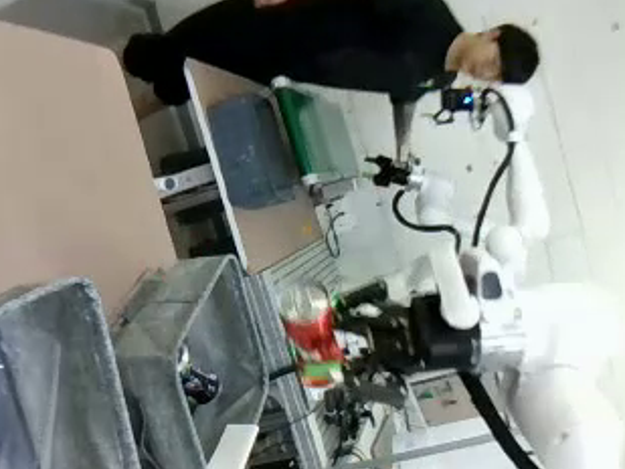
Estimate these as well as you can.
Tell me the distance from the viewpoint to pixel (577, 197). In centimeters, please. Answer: 349.2
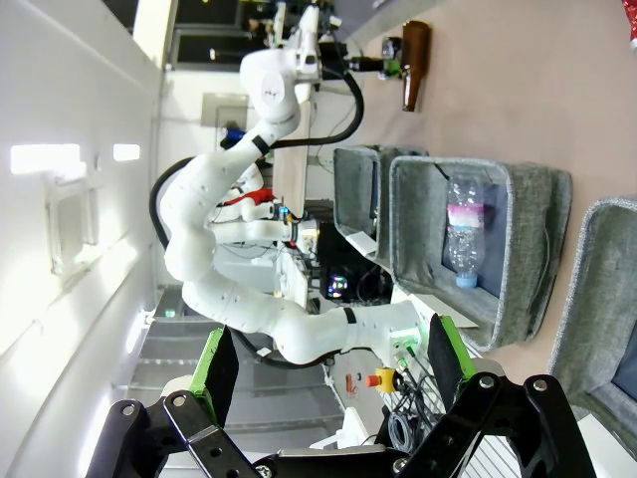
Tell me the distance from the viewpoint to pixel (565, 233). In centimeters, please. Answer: 36.0
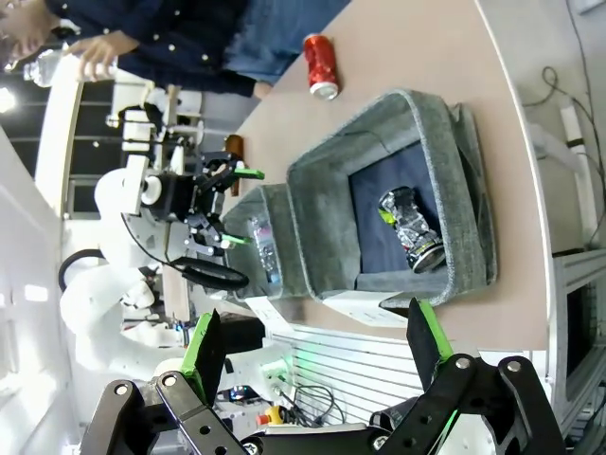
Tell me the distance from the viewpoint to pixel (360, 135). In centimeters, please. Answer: 42.9
